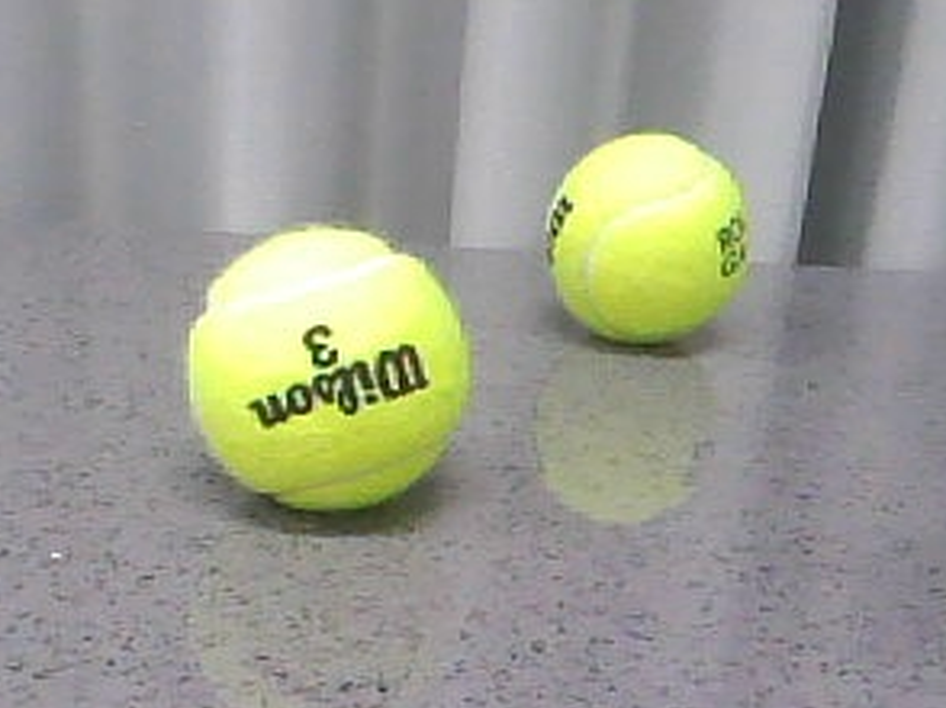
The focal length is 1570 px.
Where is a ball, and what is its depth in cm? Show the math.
Position in the image: (326, 345)
Edge pixels: (264, 495), (390, 244)
Size in the image = √((390 - 264)² + (495 - 244)²) = 281 px
True size ≈ 6.7 cm
Distance from the camera = focal length × true size / size in the image = 1570 × 6.7 / 281 = 37.4 cm
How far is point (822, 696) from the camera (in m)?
0.321
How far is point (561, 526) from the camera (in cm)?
39.3
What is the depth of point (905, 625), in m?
0.351
